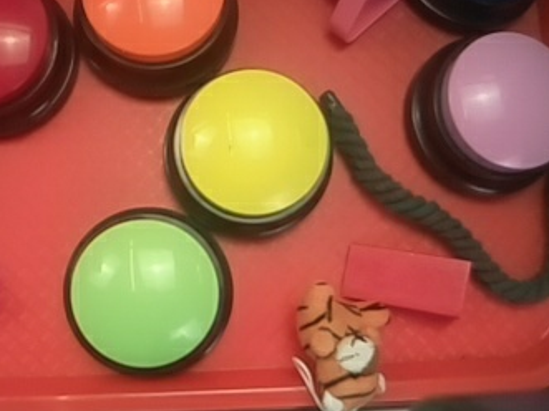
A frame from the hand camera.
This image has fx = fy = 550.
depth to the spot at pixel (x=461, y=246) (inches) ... 11.9
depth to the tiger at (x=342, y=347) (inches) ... 10.1
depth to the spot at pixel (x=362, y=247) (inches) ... 11.8
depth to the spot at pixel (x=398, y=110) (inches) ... 12.6
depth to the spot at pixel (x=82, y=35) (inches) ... 11.2
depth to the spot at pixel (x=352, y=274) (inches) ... 11.7
